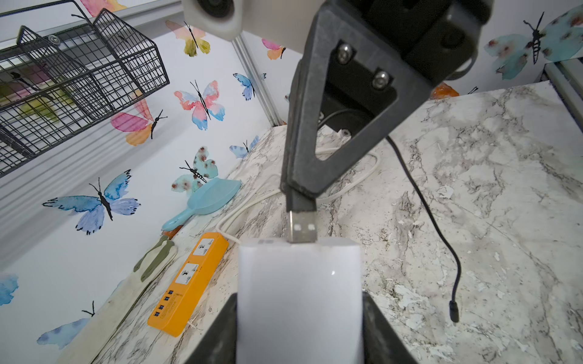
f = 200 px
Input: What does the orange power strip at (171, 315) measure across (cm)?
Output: 5.2 centimeters
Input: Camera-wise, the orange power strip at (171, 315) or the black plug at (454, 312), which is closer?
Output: the black plug
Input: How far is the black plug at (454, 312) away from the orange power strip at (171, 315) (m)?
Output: 0.364 meters
